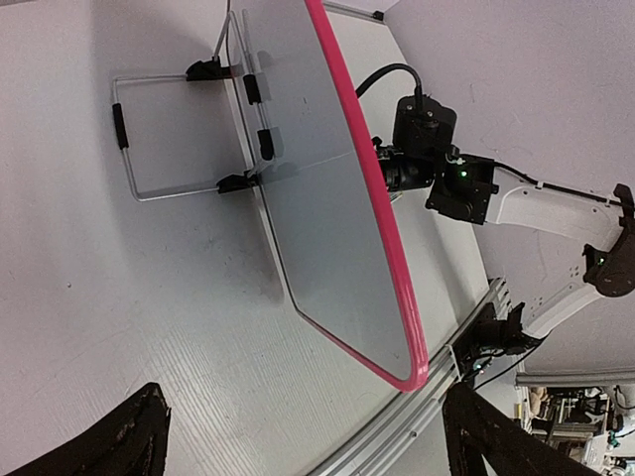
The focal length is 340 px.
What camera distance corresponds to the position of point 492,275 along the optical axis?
2.492ft

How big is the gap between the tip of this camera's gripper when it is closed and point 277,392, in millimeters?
312

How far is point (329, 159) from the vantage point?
18.7cm

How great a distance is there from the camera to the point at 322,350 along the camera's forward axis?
0.421 metres

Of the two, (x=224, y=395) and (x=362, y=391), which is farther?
(x=362, y=391)

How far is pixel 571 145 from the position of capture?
0.538 metres

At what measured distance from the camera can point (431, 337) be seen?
0.561 m

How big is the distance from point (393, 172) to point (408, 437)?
16.42 inches

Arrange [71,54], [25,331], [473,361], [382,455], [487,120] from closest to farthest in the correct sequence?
[25,331]
[71,54]
[382,455]
[473,361]
[487,120]

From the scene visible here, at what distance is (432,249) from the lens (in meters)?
0.612

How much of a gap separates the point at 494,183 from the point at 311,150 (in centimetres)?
26.7

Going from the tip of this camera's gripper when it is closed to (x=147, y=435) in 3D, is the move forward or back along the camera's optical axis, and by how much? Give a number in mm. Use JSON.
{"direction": "back", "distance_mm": 17}

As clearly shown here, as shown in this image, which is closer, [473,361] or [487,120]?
[473,361]

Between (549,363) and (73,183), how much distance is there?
1048 mm

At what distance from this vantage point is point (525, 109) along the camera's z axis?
1.942 ft

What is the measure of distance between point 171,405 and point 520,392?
922mm

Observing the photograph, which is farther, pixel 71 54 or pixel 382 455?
pixel 382 455

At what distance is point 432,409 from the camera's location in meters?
0.511

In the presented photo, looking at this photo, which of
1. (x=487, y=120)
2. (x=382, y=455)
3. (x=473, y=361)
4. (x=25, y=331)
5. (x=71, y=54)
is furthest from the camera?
(x=487, y=120)

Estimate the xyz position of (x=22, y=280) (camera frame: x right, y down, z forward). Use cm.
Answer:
(-26.8, 4.5, 23.5)

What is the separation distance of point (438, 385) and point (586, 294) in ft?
0.989

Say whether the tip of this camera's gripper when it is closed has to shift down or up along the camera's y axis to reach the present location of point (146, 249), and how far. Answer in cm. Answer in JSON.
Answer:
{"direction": "up", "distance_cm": 3.4}

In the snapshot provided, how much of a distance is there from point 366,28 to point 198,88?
47.6 centimetres

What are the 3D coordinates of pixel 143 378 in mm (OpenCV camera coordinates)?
(-165, 146, 287)

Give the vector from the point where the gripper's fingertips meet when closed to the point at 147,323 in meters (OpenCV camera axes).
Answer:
(-0.162, 0.040, 0.209)

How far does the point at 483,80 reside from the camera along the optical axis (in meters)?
0.638

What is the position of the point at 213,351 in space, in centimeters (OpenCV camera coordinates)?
(-10.2, 12.9, 33.8)
